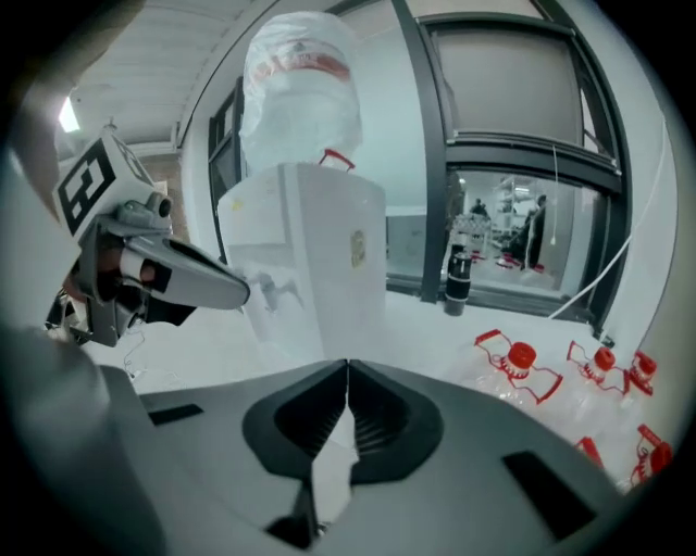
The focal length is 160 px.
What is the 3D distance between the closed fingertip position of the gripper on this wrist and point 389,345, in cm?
45.9

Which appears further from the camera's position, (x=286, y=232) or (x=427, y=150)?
(x=427, y=150)

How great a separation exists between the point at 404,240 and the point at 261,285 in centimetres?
73.5

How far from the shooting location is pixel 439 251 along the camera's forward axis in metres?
0.62

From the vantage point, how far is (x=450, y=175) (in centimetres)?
55.5

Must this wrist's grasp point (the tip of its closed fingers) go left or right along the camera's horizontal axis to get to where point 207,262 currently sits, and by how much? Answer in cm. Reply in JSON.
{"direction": "left", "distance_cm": 14.0}

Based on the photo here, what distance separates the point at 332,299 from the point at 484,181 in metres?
0.86

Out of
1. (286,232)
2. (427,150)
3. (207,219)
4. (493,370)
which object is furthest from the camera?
(207,219)

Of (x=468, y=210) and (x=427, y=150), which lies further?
(x=468, y=210)

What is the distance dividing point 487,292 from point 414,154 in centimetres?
73.5

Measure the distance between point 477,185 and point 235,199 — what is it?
0.92 metres

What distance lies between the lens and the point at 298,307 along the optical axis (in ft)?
0.80

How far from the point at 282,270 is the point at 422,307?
0.63 metres

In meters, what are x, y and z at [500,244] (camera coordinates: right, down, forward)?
(0.762, -0.177, 0.655)

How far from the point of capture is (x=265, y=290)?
0.966 feet

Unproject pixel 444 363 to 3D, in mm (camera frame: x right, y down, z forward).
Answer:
(274, 248, 414)

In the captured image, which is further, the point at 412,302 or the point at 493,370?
the point at 412,302

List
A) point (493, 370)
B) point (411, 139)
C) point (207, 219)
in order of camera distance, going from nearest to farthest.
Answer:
point (493, 370) < point (411, 139) < point (207, 219)

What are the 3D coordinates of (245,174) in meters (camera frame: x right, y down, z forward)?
(-1.022, -1.016, 1.254)

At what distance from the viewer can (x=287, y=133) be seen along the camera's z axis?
0.21 metres

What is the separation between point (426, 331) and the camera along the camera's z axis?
54.7 cm

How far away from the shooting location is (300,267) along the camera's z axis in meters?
0.20

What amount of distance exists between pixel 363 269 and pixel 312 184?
19.1 cm

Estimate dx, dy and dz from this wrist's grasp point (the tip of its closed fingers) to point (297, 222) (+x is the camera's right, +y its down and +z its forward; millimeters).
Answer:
(-56, -121, 75)

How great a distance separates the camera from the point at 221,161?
1439 millimetres

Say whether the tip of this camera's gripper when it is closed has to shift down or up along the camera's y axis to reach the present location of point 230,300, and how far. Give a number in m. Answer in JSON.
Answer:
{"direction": "up", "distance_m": 0.034}

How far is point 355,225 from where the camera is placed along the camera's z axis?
274 millimetres
